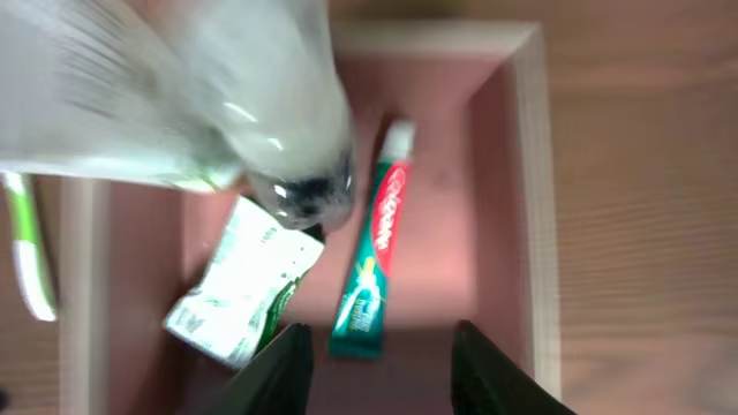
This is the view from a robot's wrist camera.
Which of the green packet at (x=224, y=317) and the green toothbrush has the smaller distance to the fingertips? Tell me briefly.
Answer:
It's the green packet that's closer.
how far left or right do the fingers have to go to be in line with the toothpaste at (x=360, y=321)
(in centimeters) Tell me briefly.
Answer:
Looks like 0.7 cm to the left.
The toothpaste at (x=360, y=321): how far in front of the fingers, along the direction the hand points, in centimeters? Tell me briefly.
Answer:
Looks like 10.4 cm.
